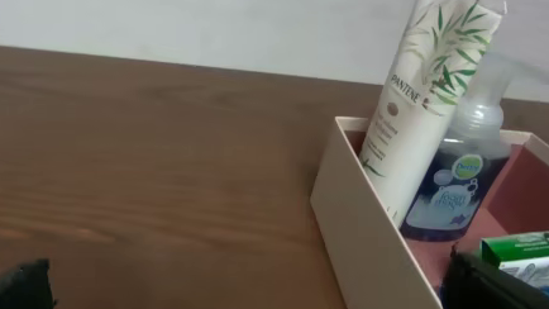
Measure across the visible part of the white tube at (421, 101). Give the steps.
True size ≈ 4.7 cm
Edges: (385, 86), (451, 114)
Size in the image = √((451 − 385)² + (114 − 86)²) = 72 px
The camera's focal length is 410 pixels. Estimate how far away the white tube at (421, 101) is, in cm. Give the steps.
Depth = focal length × true size / size in the image = 410 × 4.7 / 72 = 26.8 cm
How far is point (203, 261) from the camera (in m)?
0.309
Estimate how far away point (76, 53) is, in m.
0.589
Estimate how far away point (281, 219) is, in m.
0.361
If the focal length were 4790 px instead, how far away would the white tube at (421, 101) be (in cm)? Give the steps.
Depth = focal length × true size / size in the image = 4790 × 4.7 / 72 = 312.7 cm
